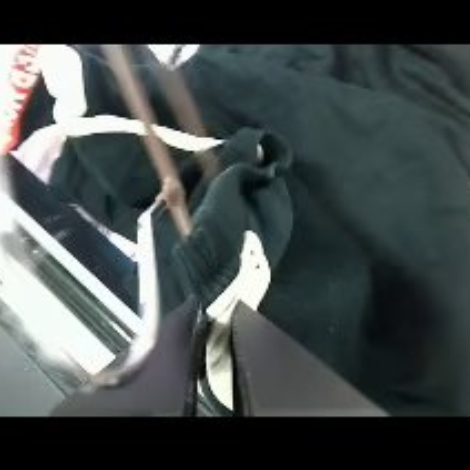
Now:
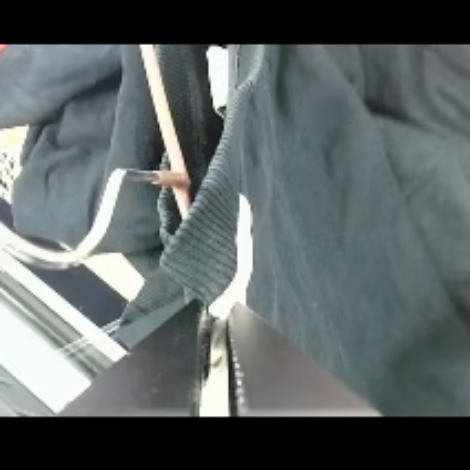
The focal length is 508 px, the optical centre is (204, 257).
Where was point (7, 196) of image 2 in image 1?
[42, 175]
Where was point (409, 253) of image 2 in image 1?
[371, 192]
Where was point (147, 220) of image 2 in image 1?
[149, 172]
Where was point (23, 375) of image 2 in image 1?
[35, 331]
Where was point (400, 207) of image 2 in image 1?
[361, 150]
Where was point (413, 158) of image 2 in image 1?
[371, 111]
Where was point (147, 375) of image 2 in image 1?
on the gripper
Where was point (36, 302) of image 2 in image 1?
[55, 265]
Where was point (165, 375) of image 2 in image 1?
on the gripper
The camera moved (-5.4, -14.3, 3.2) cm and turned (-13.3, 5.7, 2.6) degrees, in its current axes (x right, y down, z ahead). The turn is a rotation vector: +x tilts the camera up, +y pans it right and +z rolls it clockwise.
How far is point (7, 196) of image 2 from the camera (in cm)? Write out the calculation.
Match in image 1: (42, 175)
Lens distortion: small
Corrected for the turn = (42, 175) rotated by (13.3, -5.7, -2.6) degrees = (-36, 51)
Disparity in y = 51 - 196 = -145 px
Pixels from centre = 51 - 257 = -206 px
Depth = (focal length * move down - pixels from centre * move ahead) / disparity = (508 * (-14.3) - (-206) * 3.2) / (-145) = (-7264.4 - (-659.2)) / (-145) = -6605.2 / (-145) = 45.6 cm
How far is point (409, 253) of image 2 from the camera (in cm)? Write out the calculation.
Match in image 1: (371, 192)
Lens distortion: small
Corrected for the turn = (371, 192) rotated by (13.3, -5.7, -2.6) degrees = (319, 63)
Disparity in y = 63 - 253 = -190 px
Pixels from centre = 63 - 257 = -194 px
Depth = (focal length * move down - pixels from centre * move ahead) / disparity = (508 * (-14.3) - (-194) * 3.2) / (-190) = (-7264.4 - (-620.8)) / (-190) = -6643.6 / (-190) = 35.0 cm
